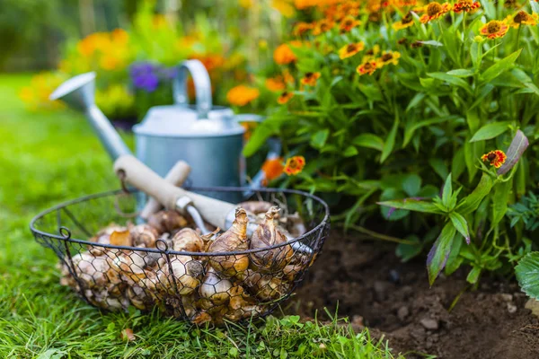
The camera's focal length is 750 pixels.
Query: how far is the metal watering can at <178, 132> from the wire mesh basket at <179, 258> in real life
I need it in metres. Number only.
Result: 0.317
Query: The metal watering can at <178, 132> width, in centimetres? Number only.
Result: 18.3
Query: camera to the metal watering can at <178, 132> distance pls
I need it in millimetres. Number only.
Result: 1147
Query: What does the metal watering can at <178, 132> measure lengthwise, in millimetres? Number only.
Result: 355
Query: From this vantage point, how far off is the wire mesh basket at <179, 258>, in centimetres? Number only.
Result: 87.8
